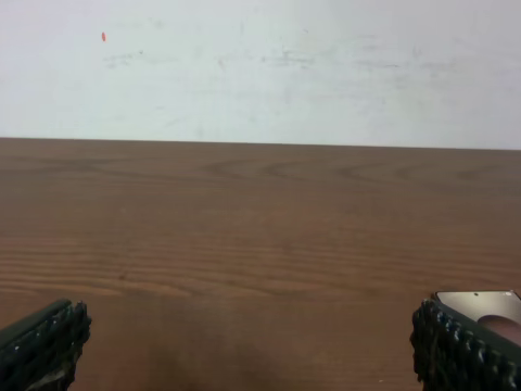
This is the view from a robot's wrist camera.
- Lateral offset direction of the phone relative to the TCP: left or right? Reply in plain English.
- My answer: right.
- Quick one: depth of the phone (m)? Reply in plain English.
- Roughly 0.307 m from the viewpoint.
